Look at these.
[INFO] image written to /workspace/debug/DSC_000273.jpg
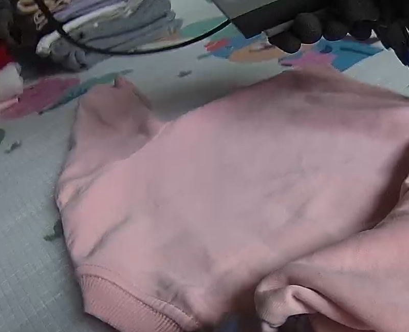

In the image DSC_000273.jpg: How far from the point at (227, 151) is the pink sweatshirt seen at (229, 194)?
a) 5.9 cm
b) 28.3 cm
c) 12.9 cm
a

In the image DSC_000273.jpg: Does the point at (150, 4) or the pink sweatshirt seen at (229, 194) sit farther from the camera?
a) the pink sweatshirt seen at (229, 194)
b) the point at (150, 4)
b

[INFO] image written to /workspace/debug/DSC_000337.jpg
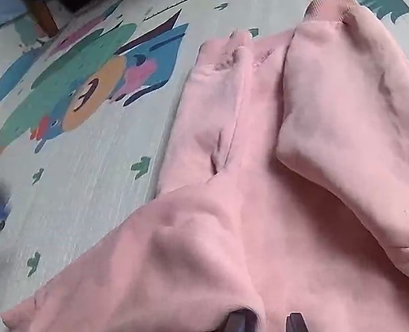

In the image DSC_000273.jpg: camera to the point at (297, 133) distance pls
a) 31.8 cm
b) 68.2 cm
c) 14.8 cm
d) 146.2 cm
a

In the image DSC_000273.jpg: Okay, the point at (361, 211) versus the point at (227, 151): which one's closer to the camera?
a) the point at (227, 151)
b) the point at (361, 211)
b

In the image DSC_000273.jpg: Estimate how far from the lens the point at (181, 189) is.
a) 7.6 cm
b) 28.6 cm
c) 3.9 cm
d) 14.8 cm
b

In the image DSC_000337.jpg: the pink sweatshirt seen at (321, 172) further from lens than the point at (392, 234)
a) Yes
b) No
a

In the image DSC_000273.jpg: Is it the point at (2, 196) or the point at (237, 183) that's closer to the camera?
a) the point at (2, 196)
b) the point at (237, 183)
b

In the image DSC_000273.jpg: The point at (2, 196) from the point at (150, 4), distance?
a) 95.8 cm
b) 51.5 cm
b

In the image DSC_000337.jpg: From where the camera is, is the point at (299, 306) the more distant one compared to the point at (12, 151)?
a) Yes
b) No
b

